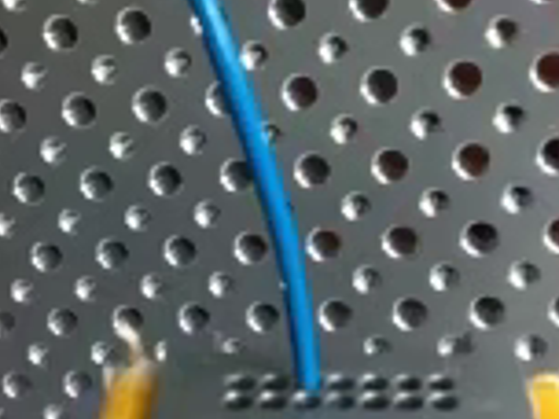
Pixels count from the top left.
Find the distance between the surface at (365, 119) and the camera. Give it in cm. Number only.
26.9
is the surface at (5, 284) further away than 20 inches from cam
no
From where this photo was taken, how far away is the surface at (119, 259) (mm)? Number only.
306
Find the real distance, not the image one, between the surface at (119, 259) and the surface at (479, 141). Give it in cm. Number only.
10.6
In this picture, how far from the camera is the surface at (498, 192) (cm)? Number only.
26.6
